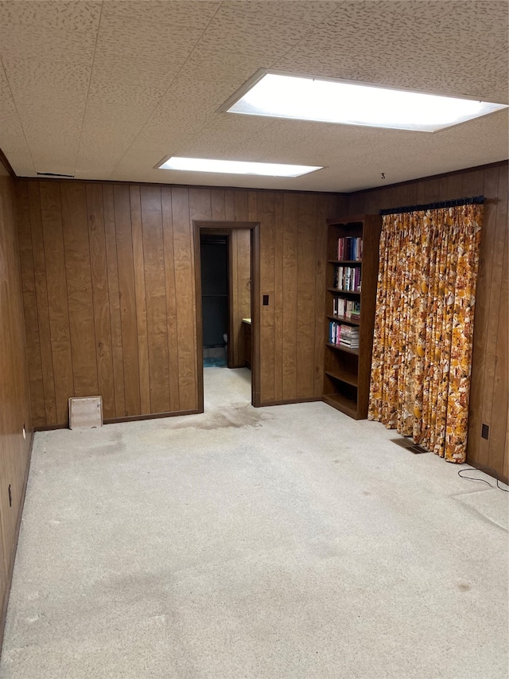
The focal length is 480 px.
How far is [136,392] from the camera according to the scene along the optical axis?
482cm

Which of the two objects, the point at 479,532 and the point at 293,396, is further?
the point at 293,396

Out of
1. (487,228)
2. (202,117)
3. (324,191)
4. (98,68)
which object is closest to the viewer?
(98,68)

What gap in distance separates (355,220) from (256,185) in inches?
40.8

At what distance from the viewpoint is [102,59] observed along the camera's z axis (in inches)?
61.9

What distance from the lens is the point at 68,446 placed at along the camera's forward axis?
419 cm

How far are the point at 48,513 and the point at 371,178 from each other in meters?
3.63

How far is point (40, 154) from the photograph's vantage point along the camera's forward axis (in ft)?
10.4

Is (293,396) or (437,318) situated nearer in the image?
(437,318)

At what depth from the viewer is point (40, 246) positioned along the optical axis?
433cm

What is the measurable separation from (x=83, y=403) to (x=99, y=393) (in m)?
0.18

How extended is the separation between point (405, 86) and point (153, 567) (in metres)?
2.59

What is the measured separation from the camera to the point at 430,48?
1490mm

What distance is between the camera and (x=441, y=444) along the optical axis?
3955mm

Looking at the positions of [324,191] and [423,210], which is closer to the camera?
[423,210]

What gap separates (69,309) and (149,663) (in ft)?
10.8

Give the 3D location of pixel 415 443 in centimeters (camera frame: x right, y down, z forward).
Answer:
(144, 93, 424)

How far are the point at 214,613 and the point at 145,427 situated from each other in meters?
2.65

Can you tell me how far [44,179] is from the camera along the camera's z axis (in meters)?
4.23

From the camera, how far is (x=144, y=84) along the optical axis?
5.94 ft

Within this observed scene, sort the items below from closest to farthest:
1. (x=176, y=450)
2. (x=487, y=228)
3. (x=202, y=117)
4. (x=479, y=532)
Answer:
(x=202, y=117) < (x=479, y=532) < (x=487, y=228) < (x=176, y=450)

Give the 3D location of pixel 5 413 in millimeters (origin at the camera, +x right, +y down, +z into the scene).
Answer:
(-1404, 418, 2689)

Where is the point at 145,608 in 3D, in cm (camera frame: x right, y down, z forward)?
(-52, 129, 228)
